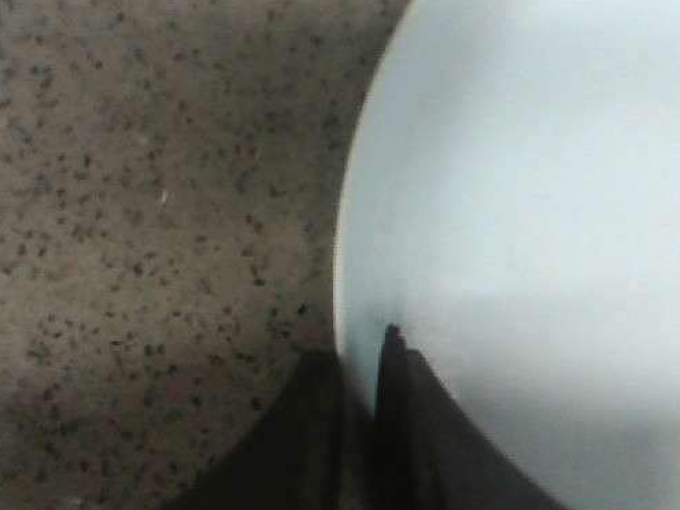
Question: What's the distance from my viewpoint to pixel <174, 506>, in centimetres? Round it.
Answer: Around 7 centimetres

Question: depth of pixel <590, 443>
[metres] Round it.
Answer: Around 0.14 metres

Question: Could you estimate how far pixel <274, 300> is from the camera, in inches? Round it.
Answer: Around 5 inches

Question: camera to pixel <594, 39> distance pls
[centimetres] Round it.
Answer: Around 14 centimetres

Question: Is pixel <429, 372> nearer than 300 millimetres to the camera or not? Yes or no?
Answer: Yes

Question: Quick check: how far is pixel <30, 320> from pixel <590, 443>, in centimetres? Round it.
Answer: Around 11 centimetres

